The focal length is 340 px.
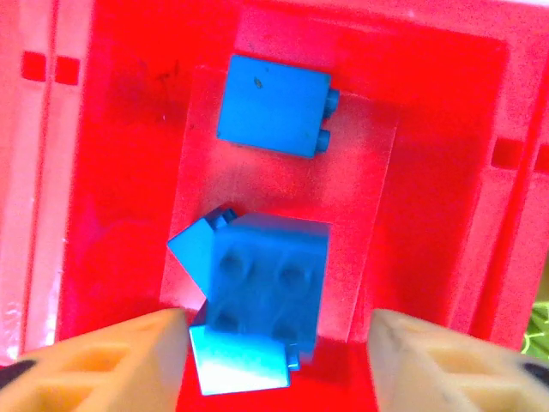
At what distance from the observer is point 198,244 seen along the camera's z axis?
141 millimetres

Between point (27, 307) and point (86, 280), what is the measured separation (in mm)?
16

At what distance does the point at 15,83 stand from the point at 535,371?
0.134 metres

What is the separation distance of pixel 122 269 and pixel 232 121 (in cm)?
7.0

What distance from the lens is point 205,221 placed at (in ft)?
0.463

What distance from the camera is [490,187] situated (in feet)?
0.277

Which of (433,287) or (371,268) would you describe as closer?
(433,287)

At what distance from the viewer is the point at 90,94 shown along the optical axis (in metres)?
0.090

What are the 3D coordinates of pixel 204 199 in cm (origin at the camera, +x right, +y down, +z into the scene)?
(-3.3, -0.3, 16.4)

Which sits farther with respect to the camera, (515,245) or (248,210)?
(248,210)

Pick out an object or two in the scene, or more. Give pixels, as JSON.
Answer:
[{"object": "blue lego", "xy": [270, 282]}]

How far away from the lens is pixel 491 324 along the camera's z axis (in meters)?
0.088

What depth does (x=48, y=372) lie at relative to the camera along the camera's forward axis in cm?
6.0

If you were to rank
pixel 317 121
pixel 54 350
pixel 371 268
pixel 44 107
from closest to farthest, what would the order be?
pixel 54 350 → pixel 44 107 → pixel 317 121 → pixel 371 268

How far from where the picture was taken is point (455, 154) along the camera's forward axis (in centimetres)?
10.0

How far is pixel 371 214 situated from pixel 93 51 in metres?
0.128

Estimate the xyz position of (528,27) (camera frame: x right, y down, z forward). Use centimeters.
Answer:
(6.1, -4.2, 8.0)

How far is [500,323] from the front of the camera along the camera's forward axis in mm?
88
